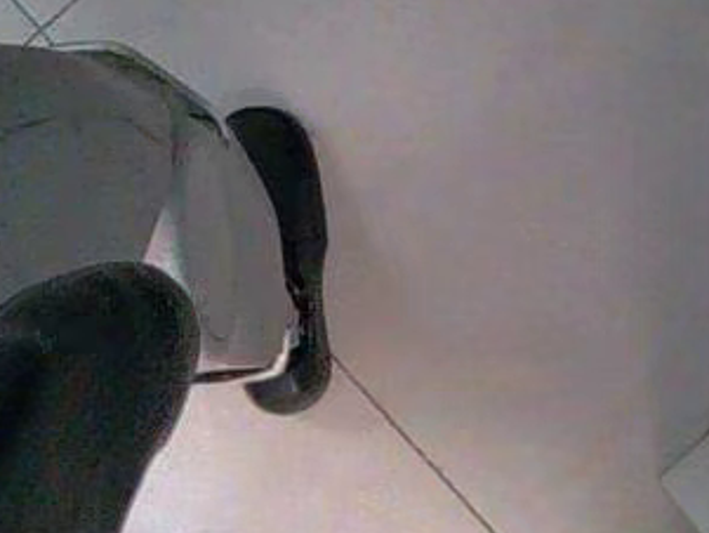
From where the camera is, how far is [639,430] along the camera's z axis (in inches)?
24.40

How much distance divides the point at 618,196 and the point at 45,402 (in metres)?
0.560

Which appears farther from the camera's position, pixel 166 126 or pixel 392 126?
pixel 392 126

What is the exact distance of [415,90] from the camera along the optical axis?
59.6 cm

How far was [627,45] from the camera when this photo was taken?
58.3 cm

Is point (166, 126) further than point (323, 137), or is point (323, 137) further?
point (323, 137)

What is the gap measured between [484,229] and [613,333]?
10.9 cm

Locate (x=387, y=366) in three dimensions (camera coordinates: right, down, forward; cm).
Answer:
(2.2, 6.5, 62.5)

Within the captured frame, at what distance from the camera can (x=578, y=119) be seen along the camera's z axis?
1.942ft

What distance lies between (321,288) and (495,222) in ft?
0.394

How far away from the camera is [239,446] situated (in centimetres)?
63.4

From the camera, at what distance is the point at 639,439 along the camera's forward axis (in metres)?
0.620

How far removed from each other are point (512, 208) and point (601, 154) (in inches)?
2.62

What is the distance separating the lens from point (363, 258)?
616mm

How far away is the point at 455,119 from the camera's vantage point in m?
0.597

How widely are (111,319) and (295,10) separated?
528 mm

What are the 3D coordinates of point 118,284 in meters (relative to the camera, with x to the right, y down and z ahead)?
(-0.023, 0.002, 0.096)

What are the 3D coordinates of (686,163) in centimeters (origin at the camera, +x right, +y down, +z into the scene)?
(21.2, -6.5, 59.2)

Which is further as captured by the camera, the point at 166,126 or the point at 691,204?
the point at 691,204

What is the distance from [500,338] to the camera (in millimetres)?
617

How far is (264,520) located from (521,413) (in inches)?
7.18
